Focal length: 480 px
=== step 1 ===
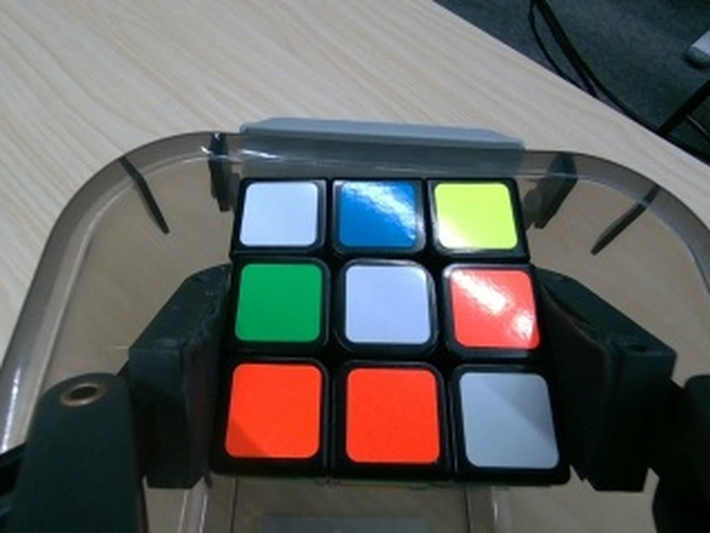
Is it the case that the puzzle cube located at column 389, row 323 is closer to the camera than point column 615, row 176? yes
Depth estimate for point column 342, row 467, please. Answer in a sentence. The photo places point column 342, row 467 at a depth of 7.6 centimetres.
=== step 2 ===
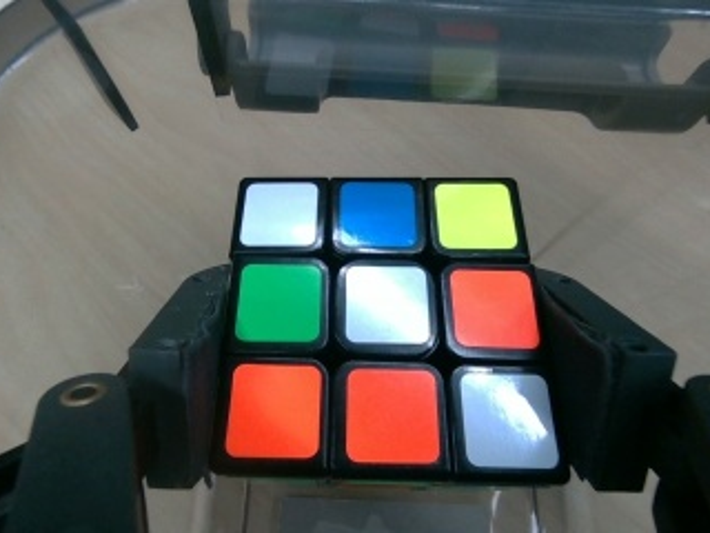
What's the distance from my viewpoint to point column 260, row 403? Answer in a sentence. Along the camera's viewing axis, point column 260, row 403 is 8.0 centimetres out.
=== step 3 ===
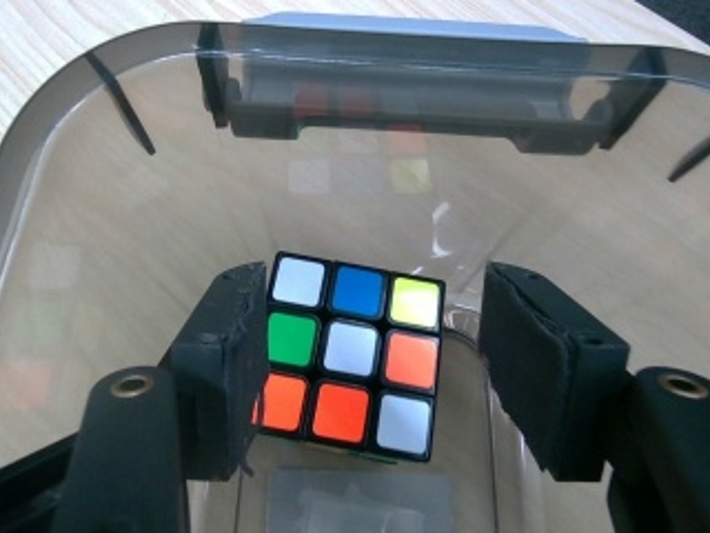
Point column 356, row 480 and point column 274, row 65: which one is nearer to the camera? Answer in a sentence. In the depth comparison of point column 356, row 480 and point column 274, row 65, the closer one is point column 274, row 65.
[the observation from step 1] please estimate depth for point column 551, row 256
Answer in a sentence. Measured from the camera, point column 551, row 256 is 15.1 centimetres away.
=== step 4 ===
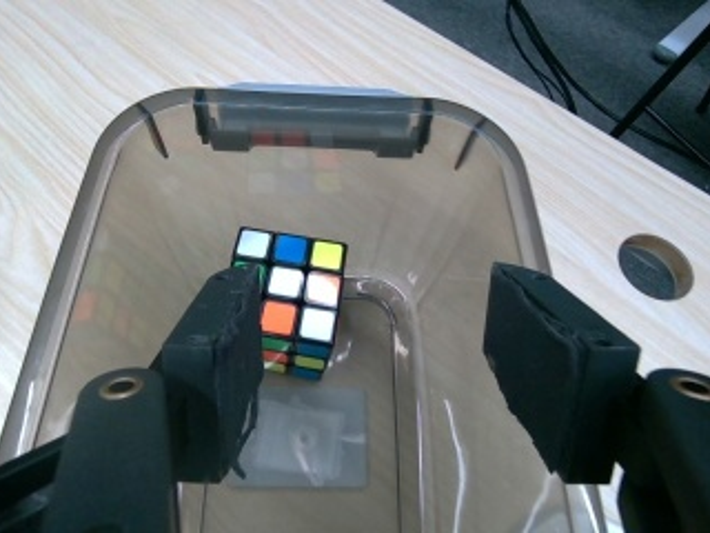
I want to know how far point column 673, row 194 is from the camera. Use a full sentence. The distance between the camera and point column 673, row 194 comes out to 35.9 centimetres.
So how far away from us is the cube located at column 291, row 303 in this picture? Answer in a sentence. The estimated depth of the cube located at column 291, row 303 from the camera is 22.4 centimetres.
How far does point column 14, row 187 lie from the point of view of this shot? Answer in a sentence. Point column 14, row 187 lies at roughly 30.9 centimetres from the camera.
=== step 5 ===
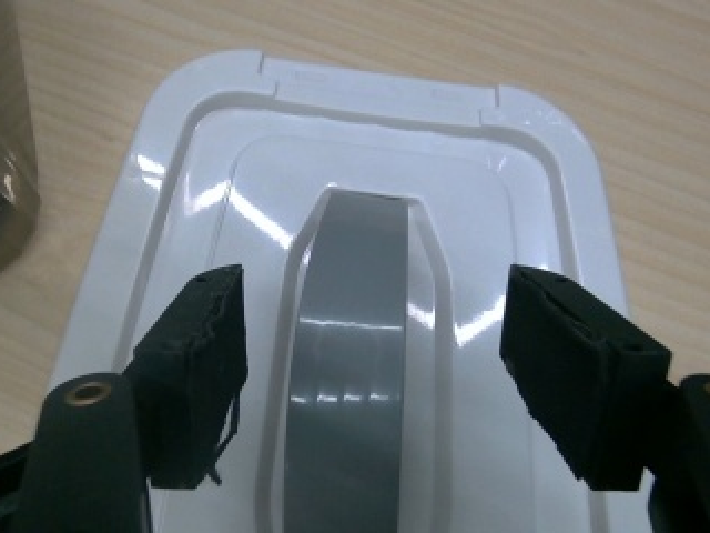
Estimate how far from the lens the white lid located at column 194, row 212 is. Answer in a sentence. Seen from the camera, the white lid located at column 194, row 212 lies at a depth of 16.1 centimetres.
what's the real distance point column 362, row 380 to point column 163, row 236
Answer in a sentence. Going straight from point column 362, row 380 to point column 163, row 236 covers 9.1 centimetres.
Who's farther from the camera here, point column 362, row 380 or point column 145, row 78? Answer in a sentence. For point column 362, row 380 versus point column 145, row 78, the deeper object is point column 145, row 78.
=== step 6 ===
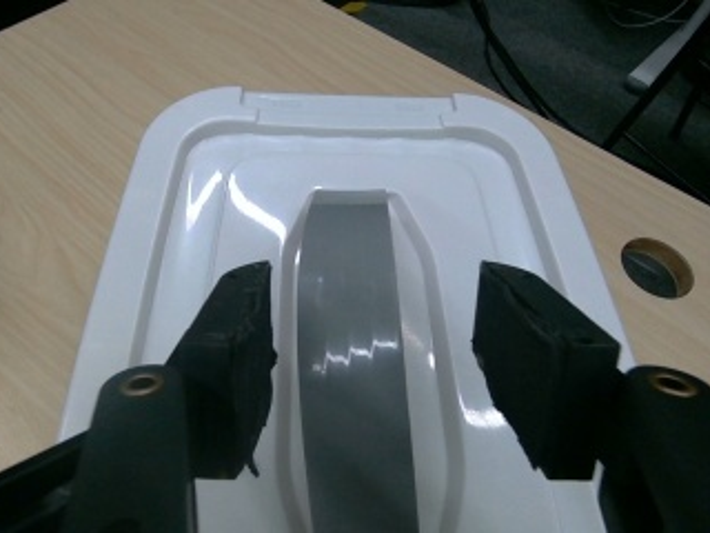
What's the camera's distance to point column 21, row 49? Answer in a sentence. The z-distance from the camera to point column 21, row 49 is 39.7 centimetres.
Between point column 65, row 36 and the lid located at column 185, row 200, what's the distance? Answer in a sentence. The straight-line distance between point column 65, row 36 and the lid located at column 185, row 200 is 24.0 centimetres.
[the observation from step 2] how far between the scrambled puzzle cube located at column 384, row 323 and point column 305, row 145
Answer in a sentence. Between the scrambled puzzle cube located at column 384, row 323 and point column 305, row 145, the distance is 14.2 centimetres.
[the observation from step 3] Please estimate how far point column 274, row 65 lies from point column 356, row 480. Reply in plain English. Straight-line distance, point column 274, row 65 to point column 356, row 480: 15.3 centimetres.
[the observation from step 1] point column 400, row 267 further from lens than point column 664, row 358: yes
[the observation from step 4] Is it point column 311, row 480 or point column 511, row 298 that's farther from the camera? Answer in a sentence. Of point column 311, row 480 and point column 511, row 298, the one farther from the camera is point column 311, row 480.
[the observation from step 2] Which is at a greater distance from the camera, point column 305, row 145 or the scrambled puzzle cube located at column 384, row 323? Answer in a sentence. Of point column 305, row 145 and the scrambled puzzle cube located at column 384, row 323, the one sitting further away is point column 305, row 145.
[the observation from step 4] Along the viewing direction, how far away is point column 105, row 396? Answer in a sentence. Along the camera's viewing axis, point column 105, row 396 is 6.3 centimetres out.
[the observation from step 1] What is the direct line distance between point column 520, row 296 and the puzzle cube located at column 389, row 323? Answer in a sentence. A string stretched from point column 520, row 296 to the puzzle cube located at column 389, row 323 would measure 2.5 centimetres.
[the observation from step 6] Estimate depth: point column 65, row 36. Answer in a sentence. Measured from the camera, point column 65, row 36 is 41.1 centimetres away.
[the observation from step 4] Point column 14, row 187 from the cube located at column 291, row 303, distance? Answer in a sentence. From point column 14, row 187 to the cube located at column 291, row 303 it is 22.6 centimetres.
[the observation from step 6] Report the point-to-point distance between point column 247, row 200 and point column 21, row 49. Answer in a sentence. The segment joining point column 247, row 200 and point column 21, row 49 has a length of 27.1 centimetres.
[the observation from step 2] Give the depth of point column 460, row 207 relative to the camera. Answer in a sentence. Seen from the camera, point column 460, row 207 lies at a depth of 9.9 centimetres.
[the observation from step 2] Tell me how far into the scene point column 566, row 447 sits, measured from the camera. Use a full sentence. The distance between the camera and point column 566, row 447 comes out to 7.8 centimetres.
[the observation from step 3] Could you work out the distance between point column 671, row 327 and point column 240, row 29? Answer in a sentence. A string stretched from point column 671, row 327 to point column 240, row 29 would measure 13.0 centimetres.
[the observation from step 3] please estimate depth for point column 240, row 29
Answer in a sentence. By my estimate, point column 240, row 29 is 10.1 centimetres from the camera.
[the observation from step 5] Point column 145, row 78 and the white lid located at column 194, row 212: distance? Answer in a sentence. The distance from point column 145, row 78 to the white lid located at column 194, row 212 is 6.6 centimetres.
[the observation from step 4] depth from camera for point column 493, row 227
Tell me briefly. The depth of point column 493, row 227 is 19.5 centimetres.
